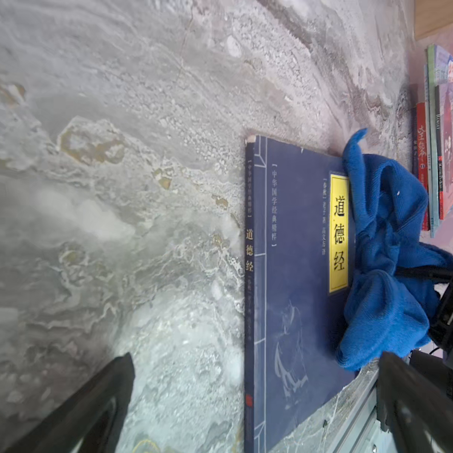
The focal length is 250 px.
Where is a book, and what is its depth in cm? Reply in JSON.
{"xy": [300, 224], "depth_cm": 18.3}
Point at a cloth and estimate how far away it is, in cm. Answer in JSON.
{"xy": [391, 305], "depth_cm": 18.8}
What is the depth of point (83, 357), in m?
0.095
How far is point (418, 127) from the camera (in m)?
0.426
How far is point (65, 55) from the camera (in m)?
0.088
